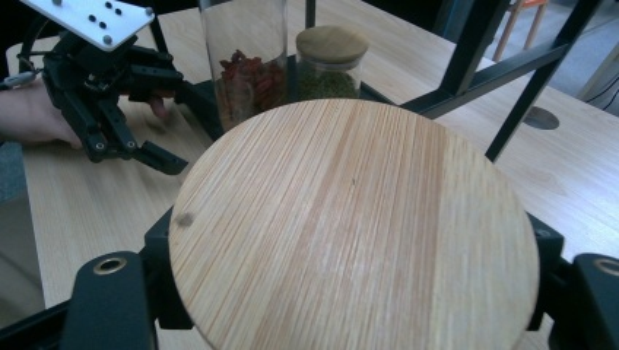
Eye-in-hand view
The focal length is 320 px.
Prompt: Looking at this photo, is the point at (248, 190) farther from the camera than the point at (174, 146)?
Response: No.

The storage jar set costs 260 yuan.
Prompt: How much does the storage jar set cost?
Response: 260 yuan

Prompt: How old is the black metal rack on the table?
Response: The photo can't show how old the rack is.

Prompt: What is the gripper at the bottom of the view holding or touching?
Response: It has a round, light wooden lid or disc between its jaws.

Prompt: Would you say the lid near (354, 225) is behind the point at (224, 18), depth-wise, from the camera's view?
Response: No.

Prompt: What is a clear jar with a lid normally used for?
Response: It is normally used for storing things such as dry food.

